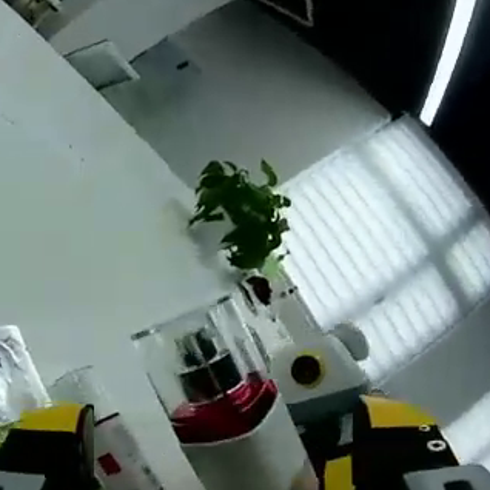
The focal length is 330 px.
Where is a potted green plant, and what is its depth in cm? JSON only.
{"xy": [239, 202], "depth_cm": 98.0}
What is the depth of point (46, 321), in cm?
23.3
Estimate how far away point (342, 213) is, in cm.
248.5
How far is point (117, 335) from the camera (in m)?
0.321
